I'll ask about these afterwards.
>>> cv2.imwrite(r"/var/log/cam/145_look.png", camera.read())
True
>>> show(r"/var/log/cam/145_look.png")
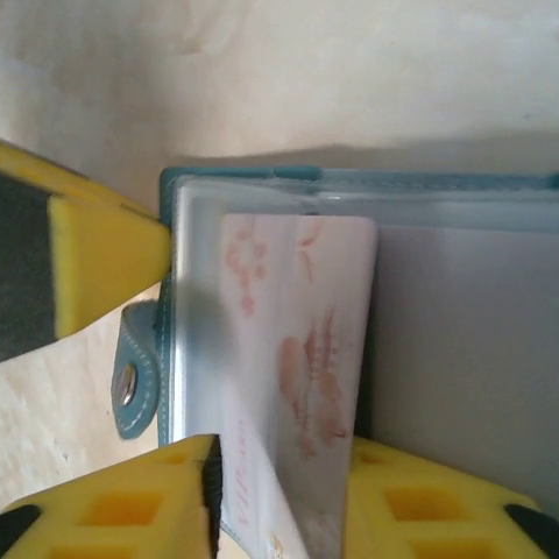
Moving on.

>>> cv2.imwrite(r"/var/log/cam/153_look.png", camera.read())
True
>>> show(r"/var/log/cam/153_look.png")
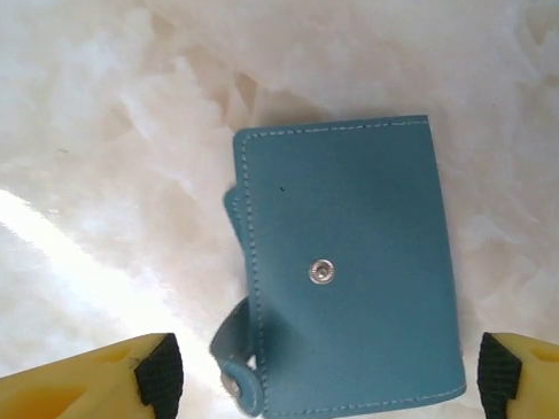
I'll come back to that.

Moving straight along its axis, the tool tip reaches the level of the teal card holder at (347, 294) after 59 millimeters.
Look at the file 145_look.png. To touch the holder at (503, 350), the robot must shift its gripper 40 millimeters to the right, 27 millimeters up and 2 millimeters back.
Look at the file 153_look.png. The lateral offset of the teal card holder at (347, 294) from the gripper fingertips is 6 millimeters to the right.
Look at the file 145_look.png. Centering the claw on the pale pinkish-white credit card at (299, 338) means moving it 5 millimeters to the right and 28 millimeters up.
